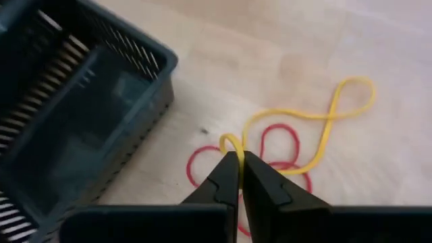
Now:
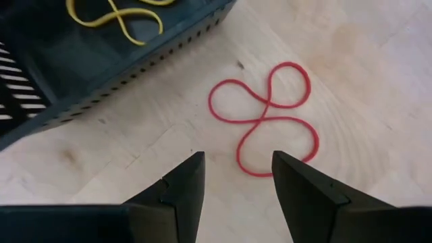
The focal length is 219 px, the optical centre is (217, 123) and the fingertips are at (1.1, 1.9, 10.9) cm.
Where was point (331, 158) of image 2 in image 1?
[332, 188]
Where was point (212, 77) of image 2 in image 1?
[184, 151]
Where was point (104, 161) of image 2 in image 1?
out of view
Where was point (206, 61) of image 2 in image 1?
[174, 139]
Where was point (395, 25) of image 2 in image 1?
[331, 40]
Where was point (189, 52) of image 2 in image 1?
[155, 138]
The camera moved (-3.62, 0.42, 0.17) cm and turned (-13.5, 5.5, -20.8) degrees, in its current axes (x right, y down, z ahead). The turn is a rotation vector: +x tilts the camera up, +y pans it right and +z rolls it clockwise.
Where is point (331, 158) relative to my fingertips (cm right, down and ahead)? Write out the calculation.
Same point in image 1: (332, 188)
Lens distortion: small
With the camera's turn undone = (332, 188) rotated by (13.5, -5.5, 20.8) degrees = (283, 163)
Disparity in x = 283 - 331 = -48 px
Pixels from centre = 283 - 217 = 66 px
Depth = (focal length × move right - pixels from centre × move ahead) / disparity = (219 × (-3.62) - 66 × 0.17) / (-48) = (-792.78 - 11.22) / (-48) = -804 / (-48) = 16.8 cm
Right of the camera ≈ 8.9 cm
Down from the camera ≈ 2.7 cm
Offset = (right, down, depth) - fingertips = (8.9, 2.7, 16.8) - (1.1, 1.9, 10.9) = (7.8, 0.8, 5.9) cm
Is that point where the fingertips would close? no
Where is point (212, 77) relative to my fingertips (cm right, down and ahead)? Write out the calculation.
Same point in image 1: (184, 151)
Lens distortion: small
With the camera's turn undone = (184, 151) rotated by (13.5, -5.5, 20.8) degrees = (164, 82)
Disparity in x = 164 - 212 = -48 px
Pixels from centre = 164 - 217 = -53 px
Depth = (focal length × move right - pixels from centre × move ahead) / disparity = (219 × (-3.62) - (-53) × 0.17) / (-48) = (-792.78 - (-9.01)) / (-48) = -783.77 / (-48) = 16.3 cm
Right of the camera = (x - centre x) × depth / focal length = (212 - 217) × 16.3 / 219 = -0.4 cm
Down from the camera = (y - centre y) × depth / focal length = (77 - 123) × 16.3 / 219 = -3.4 cm
Offset = (right, down, depth) - fingertips = (-0.4, -3.4, 16.3) - (1.1, 1.9, 10.9) = (-1.5, -5.3, 5.4) cm
Is that point where the fingertips would close? no
